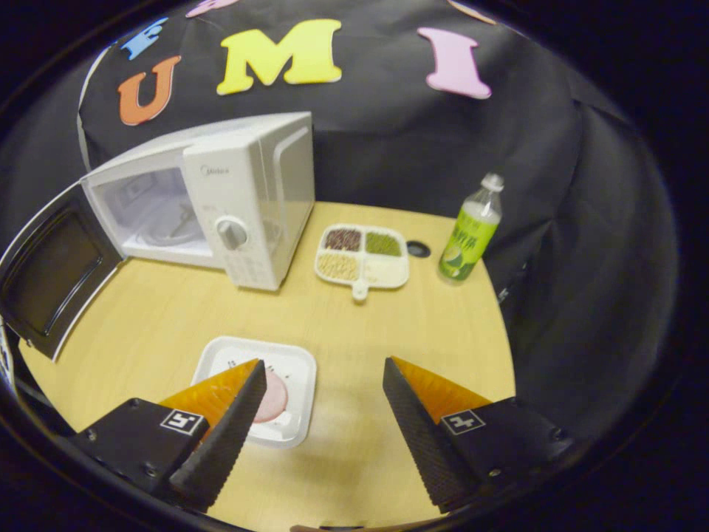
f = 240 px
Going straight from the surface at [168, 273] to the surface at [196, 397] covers 40.1 cm.
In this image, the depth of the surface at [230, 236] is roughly 24.4 cm.
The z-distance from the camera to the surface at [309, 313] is 33.3 cm.
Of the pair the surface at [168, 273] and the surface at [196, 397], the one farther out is the surface at [168, 273].
